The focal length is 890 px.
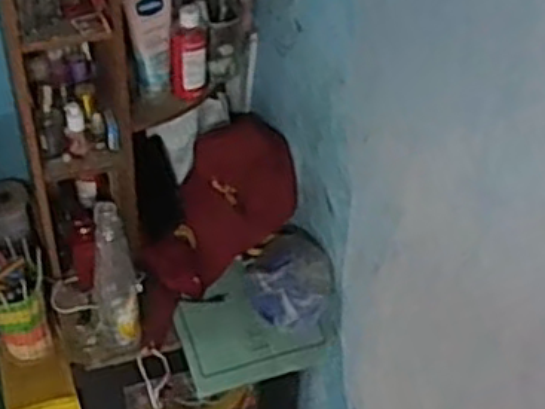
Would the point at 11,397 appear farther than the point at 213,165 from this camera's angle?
No

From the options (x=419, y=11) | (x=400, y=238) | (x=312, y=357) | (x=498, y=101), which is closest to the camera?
(x=498, y=101)

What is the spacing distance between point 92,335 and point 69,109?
340mm

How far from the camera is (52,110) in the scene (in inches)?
50.96

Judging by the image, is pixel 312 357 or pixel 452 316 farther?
pixel 312 357

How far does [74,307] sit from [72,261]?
7.5 cm

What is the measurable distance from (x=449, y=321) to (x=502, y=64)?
33.2 cm

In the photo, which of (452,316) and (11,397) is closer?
(452,316)

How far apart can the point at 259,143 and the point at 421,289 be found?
1.595 ft

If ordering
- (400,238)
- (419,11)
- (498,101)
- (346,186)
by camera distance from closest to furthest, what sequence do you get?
(498,101) < (419,11) < (400,238) < (346,186)

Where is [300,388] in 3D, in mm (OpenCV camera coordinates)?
(50, 332, 1620)

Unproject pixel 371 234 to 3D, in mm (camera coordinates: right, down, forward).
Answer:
(131, 39, 1195)

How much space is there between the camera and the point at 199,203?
58.23 inches

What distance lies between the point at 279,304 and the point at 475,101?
1.829 feet

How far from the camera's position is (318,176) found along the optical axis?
4.385 ft

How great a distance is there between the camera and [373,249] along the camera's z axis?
3.933 feet

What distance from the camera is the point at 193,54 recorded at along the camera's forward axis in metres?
1.300

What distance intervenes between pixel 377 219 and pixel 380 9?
27.9 cm

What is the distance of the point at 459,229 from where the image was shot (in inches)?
38.17

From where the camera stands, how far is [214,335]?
1375 mm

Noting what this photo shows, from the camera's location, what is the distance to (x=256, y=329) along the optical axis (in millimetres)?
1398

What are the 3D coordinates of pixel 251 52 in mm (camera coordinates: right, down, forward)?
(-34, -247, 1465)

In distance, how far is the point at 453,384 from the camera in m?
1.061
